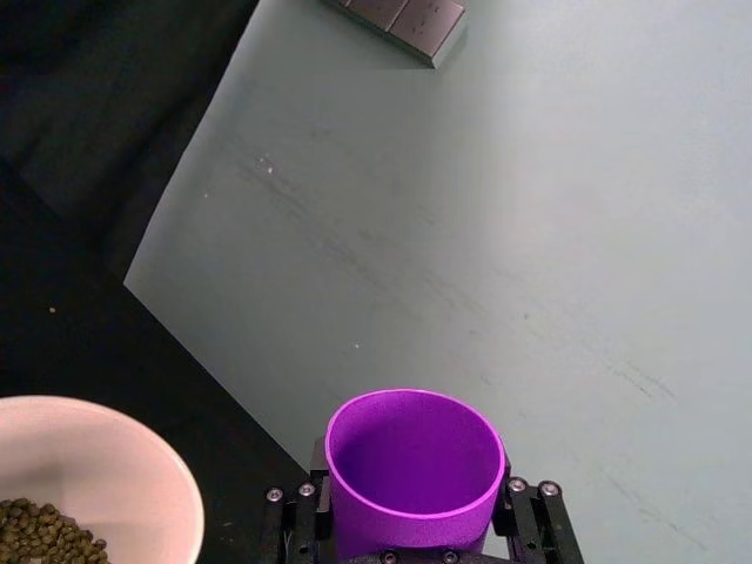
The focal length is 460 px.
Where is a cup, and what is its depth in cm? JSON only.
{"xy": [414, 457], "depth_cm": 16.4}
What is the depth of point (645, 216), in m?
0.646
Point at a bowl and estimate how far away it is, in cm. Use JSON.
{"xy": [74, 455], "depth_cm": 26.4}
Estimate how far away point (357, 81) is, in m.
0.791
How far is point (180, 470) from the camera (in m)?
0.271
